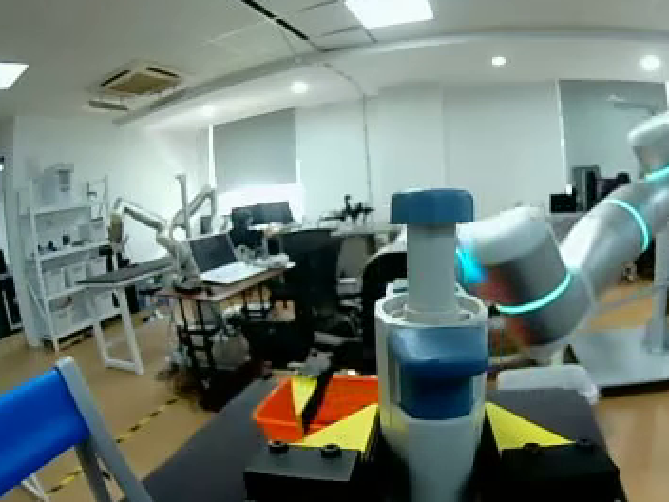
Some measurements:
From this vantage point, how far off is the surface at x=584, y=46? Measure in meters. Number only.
3.051
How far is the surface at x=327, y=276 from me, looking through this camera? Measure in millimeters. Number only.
2105
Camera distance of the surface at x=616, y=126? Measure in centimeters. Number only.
417.4
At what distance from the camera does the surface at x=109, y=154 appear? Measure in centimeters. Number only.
474.9
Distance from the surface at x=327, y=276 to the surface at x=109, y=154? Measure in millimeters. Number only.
4291
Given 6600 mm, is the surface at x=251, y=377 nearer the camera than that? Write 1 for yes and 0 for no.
1
